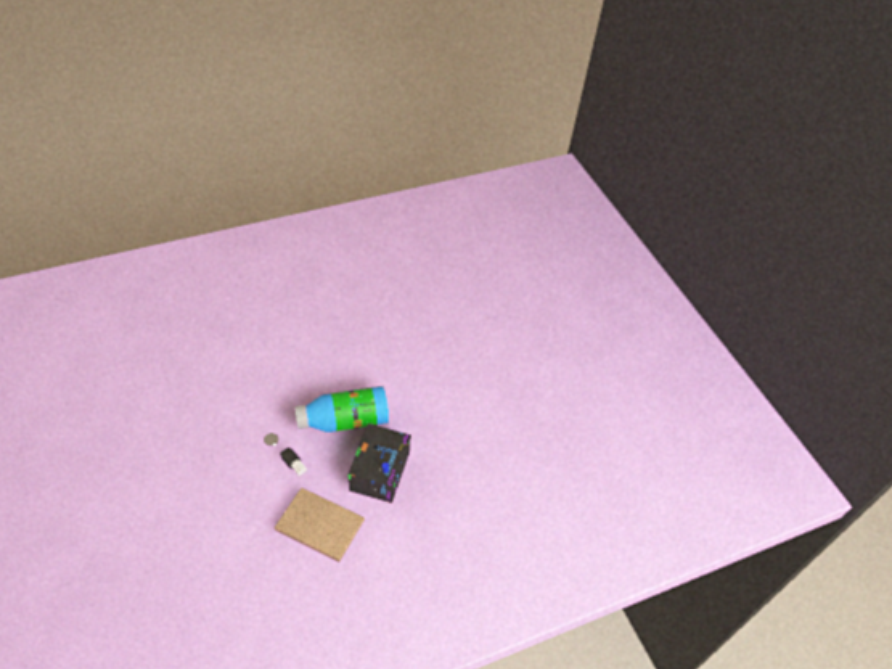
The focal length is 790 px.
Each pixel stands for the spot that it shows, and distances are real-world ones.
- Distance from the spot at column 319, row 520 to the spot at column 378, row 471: 3.5 inches
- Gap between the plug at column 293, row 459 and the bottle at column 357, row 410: 1.0 inches
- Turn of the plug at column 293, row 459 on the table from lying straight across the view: 49 deg
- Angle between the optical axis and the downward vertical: 40 deg
